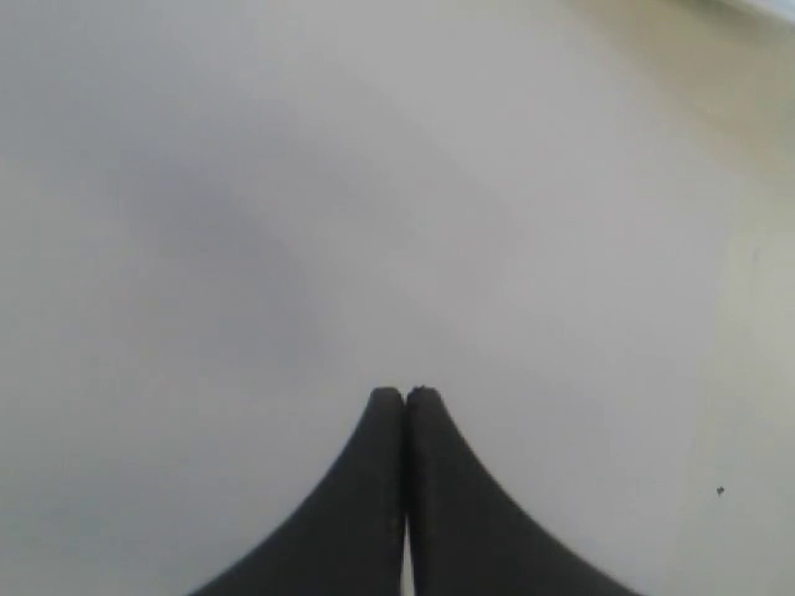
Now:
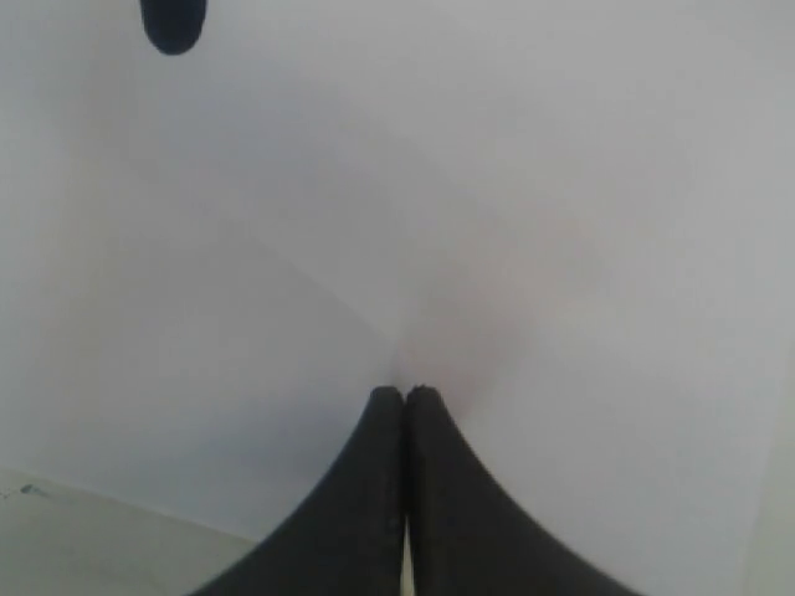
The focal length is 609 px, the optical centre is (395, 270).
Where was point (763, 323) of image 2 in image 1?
[663, 432]
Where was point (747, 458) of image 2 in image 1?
[651, 557]
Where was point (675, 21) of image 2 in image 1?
[585, 170]
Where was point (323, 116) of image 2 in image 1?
[282, 255]
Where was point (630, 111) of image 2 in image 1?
[547, 247]
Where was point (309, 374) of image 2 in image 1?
[260, 491]
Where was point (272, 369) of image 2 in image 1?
[226, 487]
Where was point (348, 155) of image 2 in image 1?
[303, 289]
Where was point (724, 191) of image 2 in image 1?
[628, 315]
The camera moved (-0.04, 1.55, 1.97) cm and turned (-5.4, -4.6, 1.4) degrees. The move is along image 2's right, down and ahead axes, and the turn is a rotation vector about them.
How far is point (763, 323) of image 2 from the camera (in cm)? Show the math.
Match in image 1: (663, 432)
Lens distortion: small
Corrected for the turn = (663, 432) rotated by (5.4, 4.6, -1.4) degrees = (721, 370)
Parallax in y = 370 - 323 = 47 px
Pixels from centre = 370 - 270 = 100 px
Depth = (focal length * move down - pixels from centre * move ahead) / parallax = (609 * 1.55 - 100 * 1.97) / 47 = (943.95 - 197) / 47 = 746.95 / 47 = 15.9 cm
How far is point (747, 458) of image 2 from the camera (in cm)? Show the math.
Match in image 1: (651, 557)
Lens distortion: small
Corrected for the turn = (651, 557) rotated by (5.4, 4.6, -1.4) degrees = (706, 492)
Parallax in x = 706 - 747 = -41 px
Pixels from centre = 706 - 395 = 311 px
Depth = (focal length * move right - pixels from centre * move ahead) / parallax = (609 * (-0.04) - 311 * 1.97) / (-41) = (-24.36 - 612.67) / (-41) = -637.03 / (-41) = 15.5 cm
